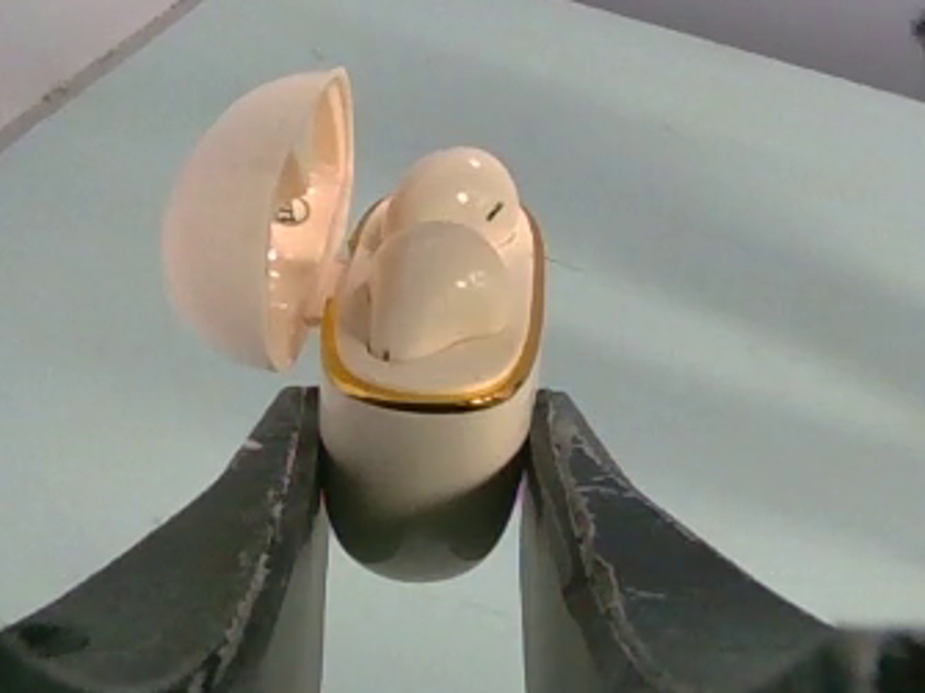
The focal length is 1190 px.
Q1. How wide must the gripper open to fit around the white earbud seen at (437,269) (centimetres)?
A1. 1.5

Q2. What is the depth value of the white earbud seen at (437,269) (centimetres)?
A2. 12.1

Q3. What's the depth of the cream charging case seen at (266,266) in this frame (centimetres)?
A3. 11.4

